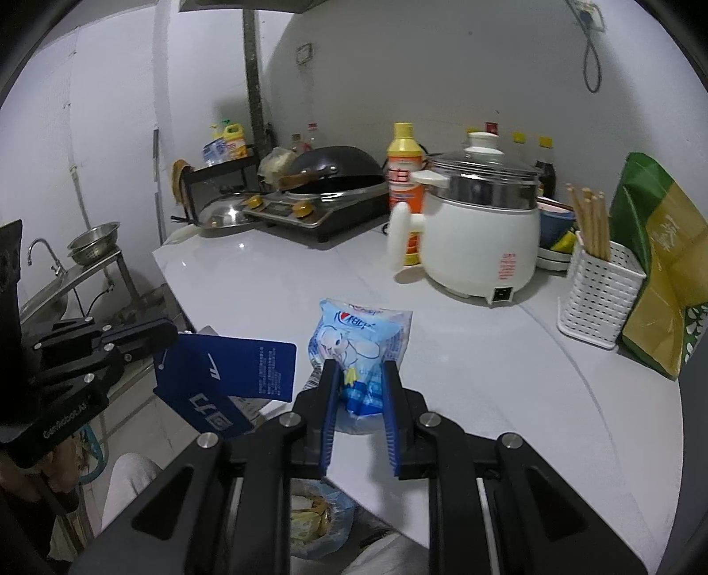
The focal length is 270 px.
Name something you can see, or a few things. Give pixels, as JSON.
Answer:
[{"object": "sink", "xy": [67, 274]}]

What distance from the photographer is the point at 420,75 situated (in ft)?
1.85

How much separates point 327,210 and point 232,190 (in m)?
0.47

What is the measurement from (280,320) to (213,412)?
204mm

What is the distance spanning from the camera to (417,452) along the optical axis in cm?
6.9

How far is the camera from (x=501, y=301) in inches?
13.88

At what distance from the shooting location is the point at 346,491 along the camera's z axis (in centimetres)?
17.1

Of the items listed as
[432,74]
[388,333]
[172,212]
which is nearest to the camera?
[388,333]

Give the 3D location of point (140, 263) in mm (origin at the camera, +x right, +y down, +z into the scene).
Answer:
(-1331, -195, 1262)

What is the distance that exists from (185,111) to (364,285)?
125.3 cm

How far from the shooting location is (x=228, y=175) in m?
1.16

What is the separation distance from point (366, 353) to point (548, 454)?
20.3cm

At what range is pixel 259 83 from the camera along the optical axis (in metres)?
0.92

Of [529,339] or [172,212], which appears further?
[172,212]

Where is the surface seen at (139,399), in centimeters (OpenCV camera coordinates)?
(-116.8, 55.5, 101.4)

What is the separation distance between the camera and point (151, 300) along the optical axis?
137.1cm

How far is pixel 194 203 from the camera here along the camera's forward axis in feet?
3.08

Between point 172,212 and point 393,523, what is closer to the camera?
point 393,523
